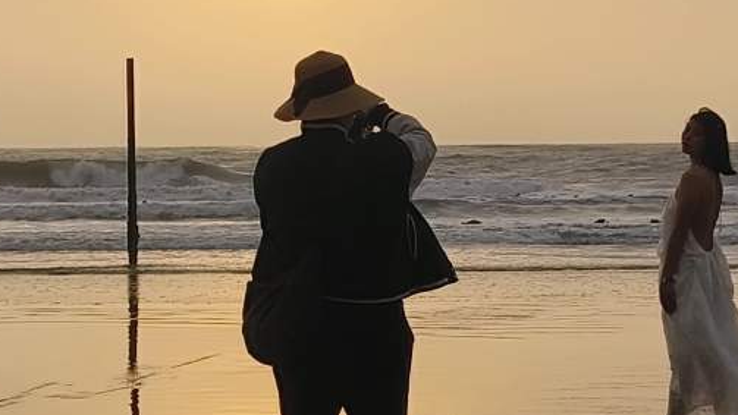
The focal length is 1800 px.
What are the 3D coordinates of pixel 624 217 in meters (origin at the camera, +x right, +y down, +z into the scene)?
(5.39, 0.22, 38.01)

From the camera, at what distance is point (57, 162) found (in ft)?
189

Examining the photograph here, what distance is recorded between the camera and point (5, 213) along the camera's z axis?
37.2 meters

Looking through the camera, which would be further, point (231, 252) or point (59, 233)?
point (59, 233)

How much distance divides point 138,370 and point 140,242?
16.4 meters

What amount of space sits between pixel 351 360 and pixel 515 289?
12.7 metres

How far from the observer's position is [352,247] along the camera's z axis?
512 cm

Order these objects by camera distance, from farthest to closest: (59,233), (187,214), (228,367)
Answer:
(187,214) > (59,233) > (228,367)

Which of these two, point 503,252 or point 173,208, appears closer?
point 503,252

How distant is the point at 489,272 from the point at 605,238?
7505 millimetres

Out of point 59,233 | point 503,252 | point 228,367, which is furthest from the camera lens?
point 59,233

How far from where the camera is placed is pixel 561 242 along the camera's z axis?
26892mm

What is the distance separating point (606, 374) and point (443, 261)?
580 centimetres

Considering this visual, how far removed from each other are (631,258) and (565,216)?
15.8 m

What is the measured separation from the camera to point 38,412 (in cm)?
958

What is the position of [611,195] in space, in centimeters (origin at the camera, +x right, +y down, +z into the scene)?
(641, -31, 4767)

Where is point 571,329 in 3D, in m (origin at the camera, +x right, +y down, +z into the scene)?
(1.53, 0.92, 13.63)

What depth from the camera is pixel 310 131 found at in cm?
523

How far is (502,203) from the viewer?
140 ft

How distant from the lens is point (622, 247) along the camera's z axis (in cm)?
2596

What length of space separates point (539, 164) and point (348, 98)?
58.1m

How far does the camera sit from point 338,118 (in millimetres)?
5211
